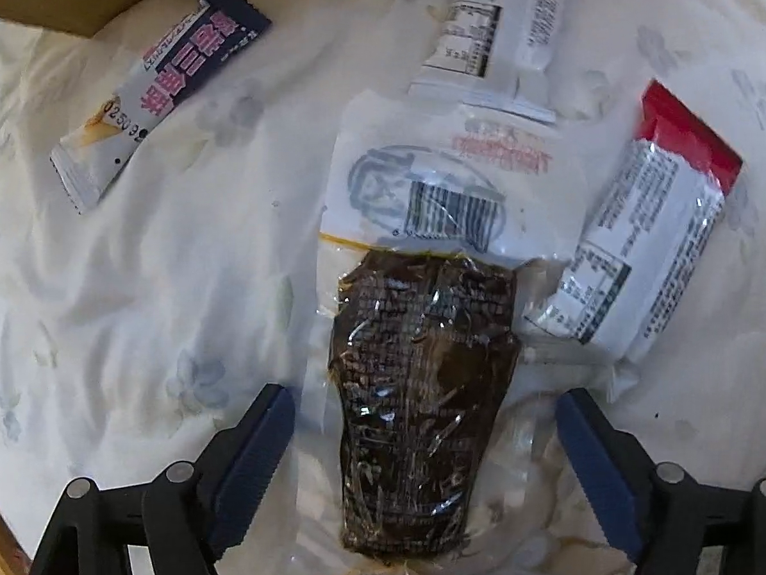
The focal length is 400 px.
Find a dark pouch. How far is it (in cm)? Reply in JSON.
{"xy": [422, 408], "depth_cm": 8.6}
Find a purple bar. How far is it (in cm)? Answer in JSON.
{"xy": [159, 90], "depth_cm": 9.7}
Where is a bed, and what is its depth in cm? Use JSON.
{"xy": [121, 273], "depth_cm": 10.0}
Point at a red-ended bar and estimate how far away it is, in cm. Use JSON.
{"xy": [502, 4], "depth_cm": 10.0}
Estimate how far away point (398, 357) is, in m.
0.086
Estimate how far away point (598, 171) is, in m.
0.111
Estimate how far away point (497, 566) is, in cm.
10.4
